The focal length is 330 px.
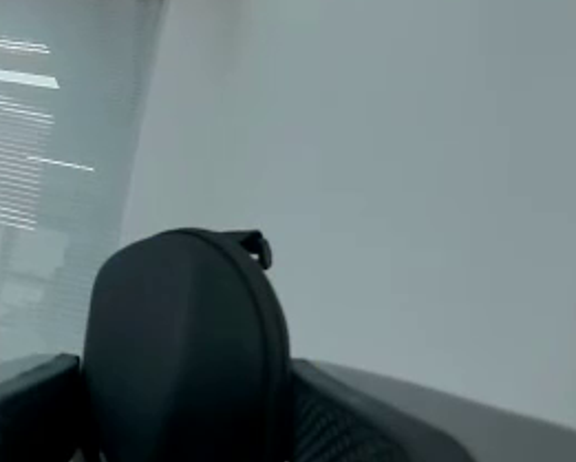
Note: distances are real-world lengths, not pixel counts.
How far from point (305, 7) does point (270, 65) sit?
0.550ft

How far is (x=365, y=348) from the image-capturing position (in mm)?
284

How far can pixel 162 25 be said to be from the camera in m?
1.076

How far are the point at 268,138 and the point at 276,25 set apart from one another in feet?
0.891

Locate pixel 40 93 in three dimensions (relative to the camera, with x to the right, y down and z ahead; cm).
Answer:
(-82.9, -47.6, 87.3)

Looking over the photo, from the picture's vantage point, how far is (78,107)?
0.925m

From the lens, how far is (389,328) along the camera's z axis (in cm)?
26.4

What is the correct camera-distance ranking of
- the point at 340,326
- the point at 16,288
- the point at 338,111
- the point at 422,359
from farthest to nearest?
the point at 16,288, the point at 338,111, the point at 340,326, the point at 422,359

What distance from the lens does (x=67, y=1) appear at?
3.127 ft

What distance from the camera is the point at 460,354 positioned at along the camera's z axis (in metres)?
0.202

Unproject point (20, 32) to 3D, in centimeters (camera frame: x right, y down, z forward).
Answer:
(-97.3, -76.9, 85.9)

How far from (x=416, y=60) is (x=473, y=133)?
0.313 ft

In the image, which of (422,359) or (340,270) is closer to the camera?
(422,359)

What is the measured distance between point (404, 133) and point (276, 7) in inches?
22.77

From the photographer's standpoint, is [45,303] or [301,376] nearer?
[301,376]

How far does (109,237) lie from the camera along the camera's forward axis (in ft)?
2.990

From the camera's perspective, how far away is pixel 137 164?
3.159ft

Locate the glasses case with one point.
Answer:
[182,385]
